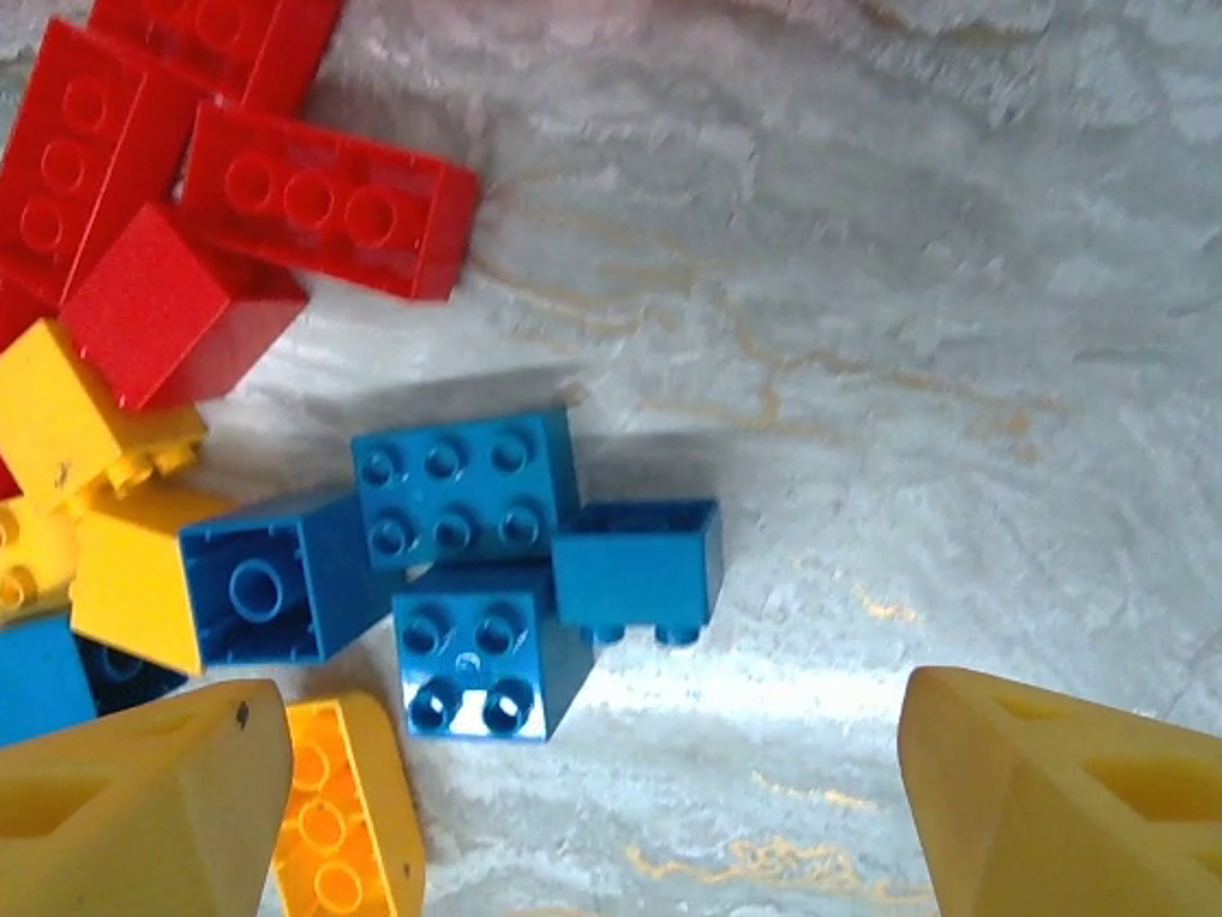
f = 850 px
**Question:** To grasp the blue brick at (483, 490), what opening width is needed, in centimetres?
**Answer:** 3.1 centimetres

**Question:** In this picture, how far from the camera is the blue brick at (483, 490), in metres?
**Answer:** 0.190 metres

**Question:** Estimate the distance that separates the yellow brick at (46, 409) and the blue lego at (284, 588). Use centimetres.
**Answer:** 7.9 centimetres

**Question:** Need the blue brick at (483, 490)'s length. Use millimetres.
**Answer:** 49 millimetres

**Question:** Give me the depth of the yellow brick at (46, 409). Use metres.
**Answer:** 0.204 metres

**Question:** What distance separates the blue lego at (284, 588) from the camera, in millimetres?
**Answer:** 181 millimetres

